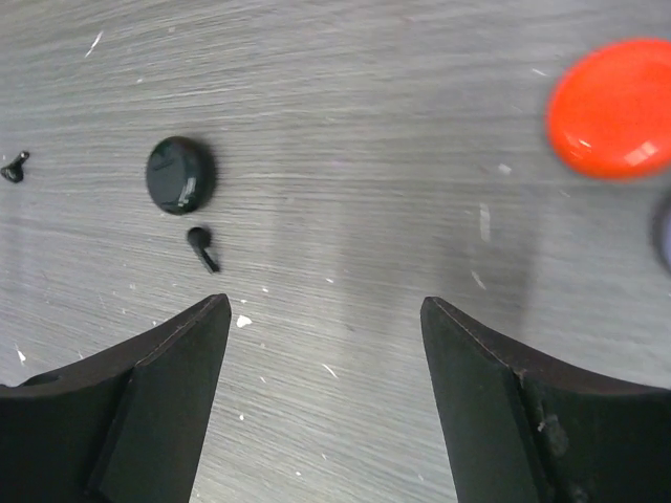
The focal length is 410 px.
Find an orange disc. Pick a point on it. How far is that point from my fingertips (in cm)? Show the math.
Where the fingertips would meet: pixel (323, 305), depth: about 14.9 cm
Orange disc: pixel (609, 110), depth: about 14.4 cm
Forward = object depth - fingertip depth = 14.4 - 14.9 = -0.5 cm
Right of the fingertips: about 10.1 cm
Down from the fingertips: about -6.9 cm
Distance = sqrt(forward^2 + right^2 + down^2) = sqrt((-0.5)^2 + 10.1^2 + (-6.9)^2) = 12.2 cm
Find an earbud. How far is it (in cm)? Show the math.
Pixel: (199, 236)
Opposite edges: (196, 227), (206, 268)
Apparent span = sqrt((206 - 196)^2 + (268 - 227)^2) = 42 px
Real span: about 2.6 cm
Distance from the camera = focal length * real span / apparent span = 410 * 2.6 / 42 = 25.4 cm
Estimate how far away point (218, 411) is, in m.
0.271
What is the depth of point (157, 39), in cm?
27.4
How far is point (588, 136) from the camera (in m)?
0.148
